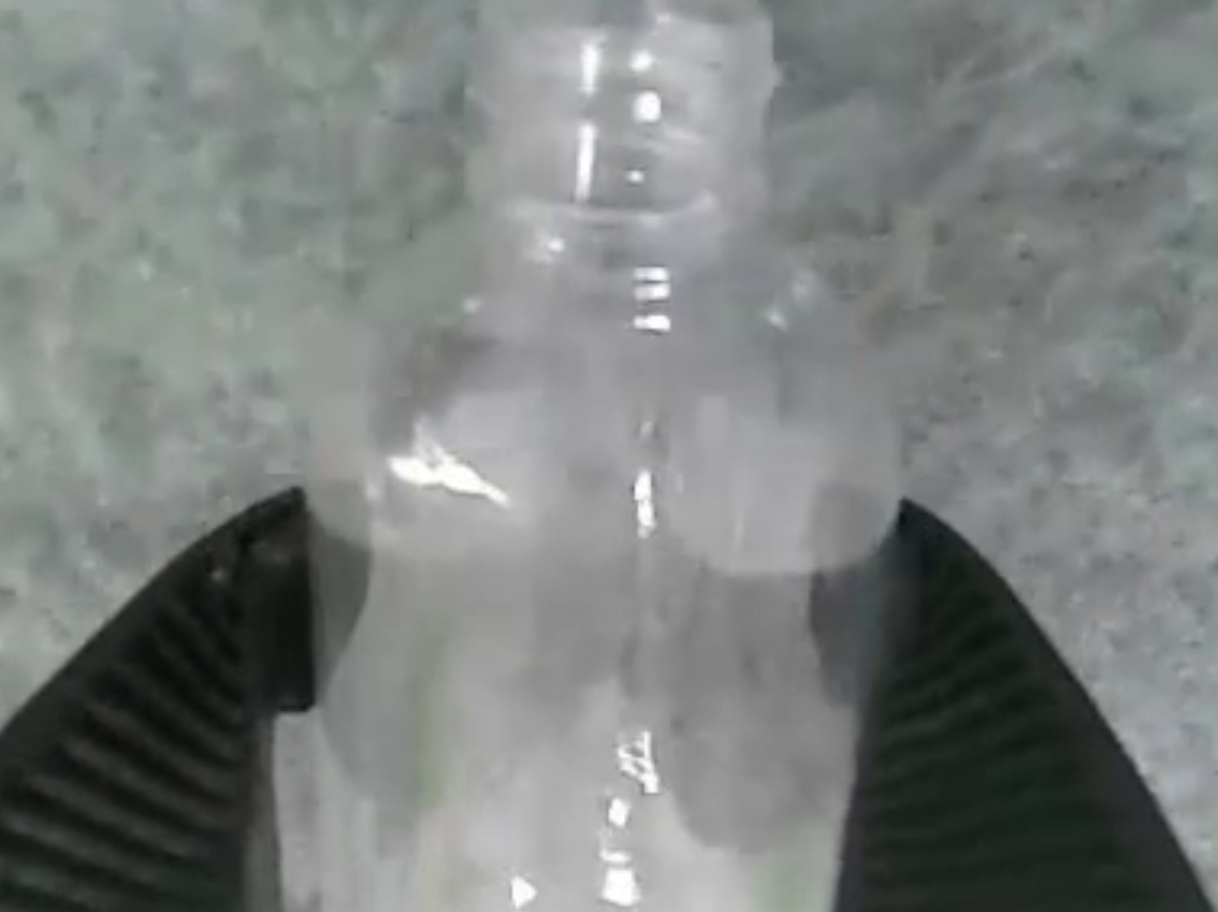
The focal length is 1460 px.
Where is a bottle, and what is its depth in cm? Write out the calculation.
Location: (607, 452)
Edge pixels: (317, 522), (890, 522)
Size in pixels = 890 - 317 = 573 px
Real size ≈ 4.7 cm
Distance = focal length × real size / size in pixels = 1460 × 4.7 / 573 = 12.0 cm
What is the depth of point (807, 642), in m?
0.122
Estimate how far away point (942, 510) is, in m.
0.132
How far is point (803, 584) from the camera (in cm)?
12.1
